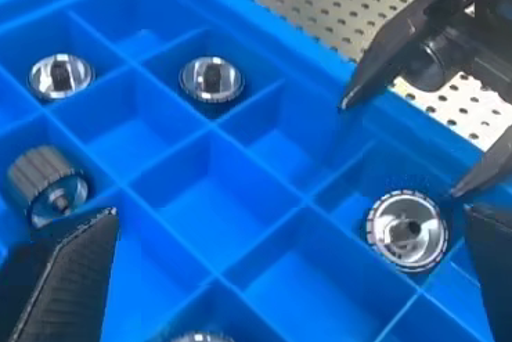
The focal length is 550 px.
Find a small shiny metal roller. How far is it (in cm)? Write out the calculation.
Location: (406, 230)
Edge pixels: (379, 200), (439, 261)
Apparent size = √((439 - 379)² + (261 - 200)²) = 86 px
Actual size ≈ 3.5 cm
Distance from the camera = focal length · actual size / apparent size = 550 · 3.5 / 86 = 22.4 cm
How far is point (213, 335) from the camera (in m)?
0.196
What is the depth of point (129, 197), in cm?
22.0
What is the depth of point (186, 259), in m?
0.210
